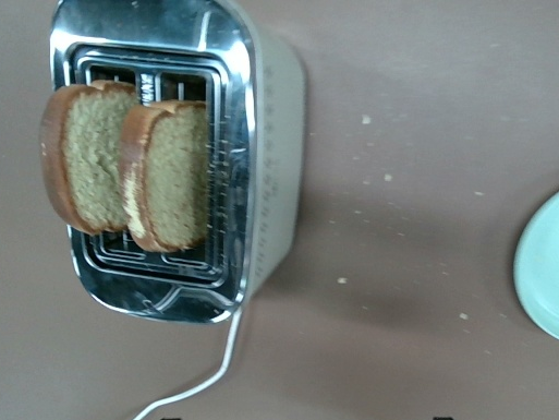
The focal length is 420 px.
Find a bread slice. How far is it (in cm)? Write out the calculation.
Location: (84, 115)
Edge pixels: (78, 229), (92, 82)
Span in the image = √((92 - 78)² + (229 - 82)²) = 148 px
Actual span ≈ 9.9 cm
Depth = focal length × actual span / span in the image = 420 × 9.9 / 148 = 28.1 cm
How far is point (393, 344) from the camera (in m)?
0.527
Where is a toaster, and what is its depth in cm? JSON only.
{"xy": [181, 49], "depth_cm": 27.7}
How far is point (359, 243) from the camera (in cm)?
49.2
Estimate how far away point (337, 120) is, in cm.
45.1
